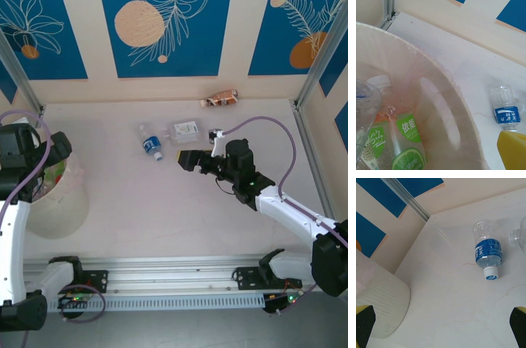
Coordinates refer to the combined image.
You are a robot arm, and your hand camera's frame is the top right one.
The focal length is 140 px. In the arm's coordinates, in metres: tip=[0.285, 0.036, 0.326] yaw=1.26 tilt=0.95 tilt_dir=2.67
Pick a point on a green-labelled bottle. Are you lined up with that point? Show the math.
Green-labelled bottle: at (407, 143)
Spot straight below the gripper: (408, 148)
Gap right in the image ≈ -0.002 m
Gap up in the image ≈ 0.006 m
Image right, in the arm's axes = (cos(yaw), sin(yaw)) = (cos(1.26), sin(1.26)) = (0.306, 0.952)
Image up, in the arm's axes = (-sin(yaw), cos(yaw)) = (-0.952, 0.306)
Move = gap right · image right + gap up · image up = -0.002 · (0.306, 0.952) + 0.006 · (-0.952, 0.306) = (-0.006, 0.000) m
New position = tip + move = (0.285, 0.036) + (-0.006, 0.000) = (0.279, 0.036) m
Distance to move = √((-0.006)² + 0.000²) = 0.006 m
Lined up (within 0.02 m)? 0.006 < 0.02, so yes
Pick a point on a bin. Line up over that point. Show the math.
Bin: at (431, 63)
Spot straight below the gripper: (408, 148)
Gap right in the image ≈ 0.012 m
Gap up in the image ≈ 0.077 m
Image right, in the arm's axes = (cos(yaw), sin(yaw)) = (cos(1.26), sin(1.26)) = (0.306, 0.952)
Image up, in the arm's axes = (-sin(yaw), cos(yaw)) = (-0.952, 0.306)
Move = gap right · image right + gap up · image up = 0.012 · (0.306, 0.952) + 0.077 · (-0.952, 0.306) = (-0.070, 0.035) m
New position = tip + move = (0.285, 0.036) + (-0.070, 0.035) = (0.215, 0.071) m
Distance to move = √((-0.070)² + 0.035²) = 0.078 m
Lined up to begin with (within 0.02 m)? 0.078 ≥ 0.02, so no
